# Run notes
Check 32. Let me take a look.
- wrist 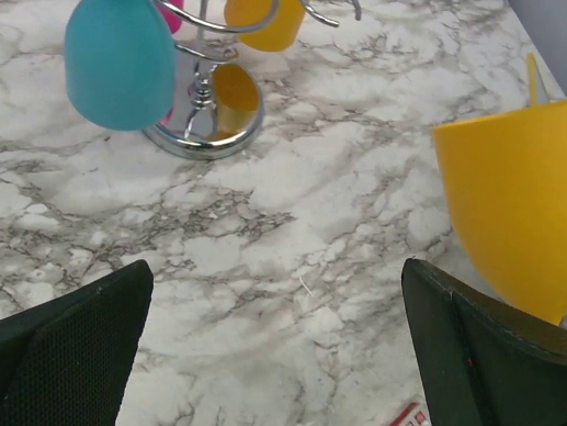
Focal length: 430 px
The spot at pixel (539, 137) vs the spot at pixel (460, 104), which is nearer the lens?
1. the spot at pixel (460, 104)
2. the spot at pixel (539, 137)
2
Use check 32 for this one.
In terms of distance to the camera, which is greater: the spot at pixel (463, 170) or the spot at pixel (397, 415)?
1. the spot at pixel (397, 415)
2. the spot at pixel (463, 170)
1
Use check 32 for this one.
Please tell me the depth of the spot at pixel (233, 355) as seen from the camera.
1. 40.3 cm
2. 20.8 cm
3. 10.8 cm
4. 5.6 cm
1
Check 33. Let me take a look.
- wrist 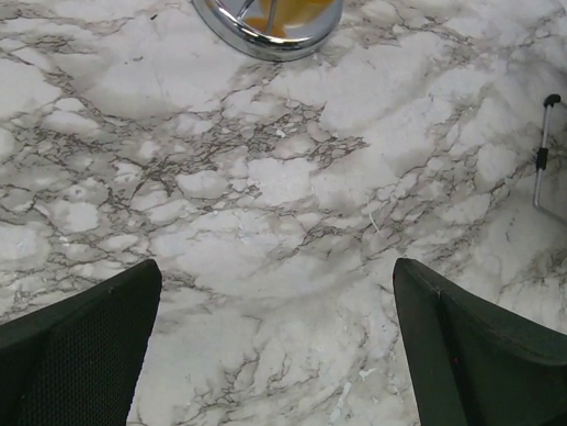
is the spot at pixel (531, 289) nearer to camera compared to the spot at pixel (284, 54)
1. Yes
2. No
2
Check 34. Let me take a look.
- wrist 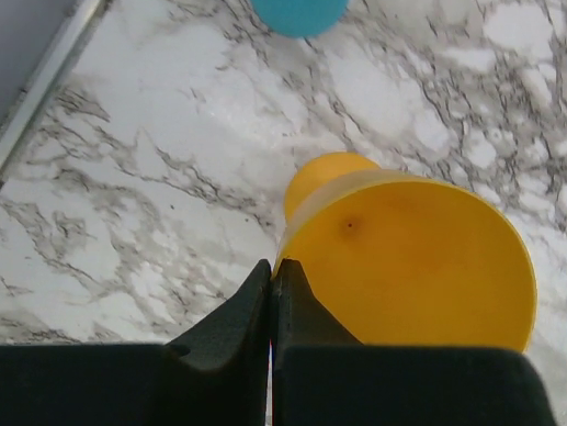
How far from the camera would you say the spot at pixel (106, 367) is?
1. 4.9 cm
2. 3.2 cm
2
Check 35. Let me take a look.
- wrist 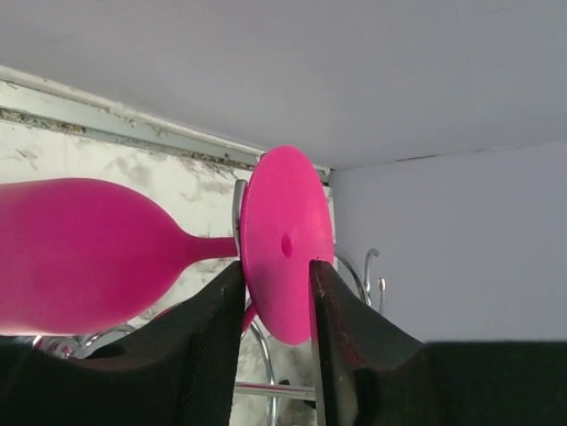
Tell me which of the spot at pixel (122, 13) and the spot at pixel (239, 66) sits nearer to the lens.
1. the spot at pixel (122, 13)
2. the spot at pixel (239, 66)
1
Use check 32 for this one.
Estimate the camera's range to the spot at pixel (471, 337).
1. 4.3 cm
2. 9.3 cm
2
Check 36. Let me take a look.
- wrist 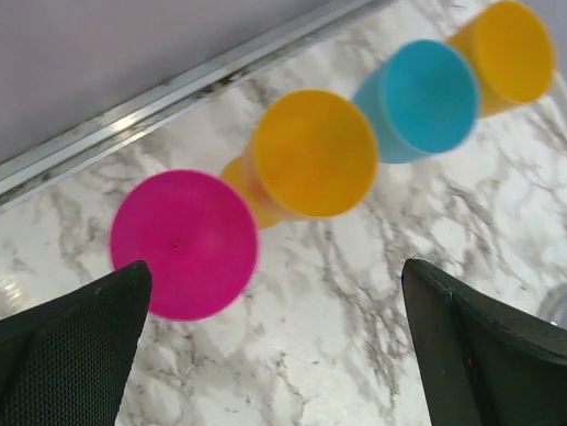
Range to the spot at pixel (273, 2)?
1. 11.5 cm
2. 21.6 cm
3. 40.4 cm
3
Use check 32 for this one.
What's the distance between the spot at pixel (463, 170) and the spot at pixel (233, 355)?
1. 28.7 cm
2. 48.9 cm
1
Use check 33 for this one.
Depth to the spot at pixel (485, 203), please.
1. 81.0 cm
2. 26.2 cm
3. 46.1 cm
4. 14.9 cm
3
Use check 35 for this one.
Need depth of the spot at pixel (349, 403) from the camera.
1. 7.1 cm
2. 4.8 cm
2
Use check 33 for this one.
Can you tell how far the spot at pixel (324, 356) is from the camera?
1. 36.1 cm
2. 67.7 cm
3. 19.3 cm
1
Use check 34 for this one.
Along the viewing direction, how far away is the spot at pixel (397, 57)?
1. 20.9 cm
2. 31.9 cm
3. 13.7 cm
2
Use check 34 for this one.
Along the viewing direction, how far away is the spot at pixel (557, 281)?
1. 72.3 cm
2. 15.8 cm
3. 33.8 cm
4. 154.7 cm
3
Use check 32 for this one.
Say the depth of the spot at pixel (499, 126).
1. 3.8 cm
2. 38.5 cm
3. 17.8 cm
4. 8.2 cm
3
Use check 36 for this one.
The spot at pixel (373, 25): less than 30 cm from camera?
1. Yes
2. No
2
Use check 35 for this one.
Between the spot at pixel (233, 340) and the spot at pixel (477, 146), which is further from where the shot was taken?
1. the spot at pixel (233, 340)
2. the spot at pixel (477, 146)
2
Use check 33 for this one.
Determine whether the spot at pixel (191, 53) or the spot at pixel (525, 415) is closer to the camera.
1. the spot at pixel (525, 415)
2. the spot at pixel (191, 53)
1
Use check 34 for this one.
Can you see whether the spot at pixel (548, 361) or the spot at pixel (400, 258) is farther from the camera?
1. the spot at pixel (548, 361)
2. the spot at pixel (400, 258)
1
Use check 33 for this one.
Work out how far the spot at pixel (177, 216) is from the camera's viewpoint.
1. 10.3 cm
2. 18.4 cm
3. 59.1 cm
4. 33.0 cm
4
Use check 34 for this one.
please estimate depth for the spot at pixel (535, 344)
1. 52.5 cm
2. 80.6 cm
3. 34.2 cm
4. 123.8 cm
3
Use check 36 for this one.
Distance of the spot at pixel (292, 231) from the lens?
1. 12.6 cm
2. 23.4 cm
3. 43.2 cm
3
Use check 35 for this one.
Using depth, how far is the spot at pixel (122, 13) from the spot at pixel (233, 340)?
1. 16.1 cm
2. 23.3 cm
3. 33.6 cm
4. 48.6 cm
2
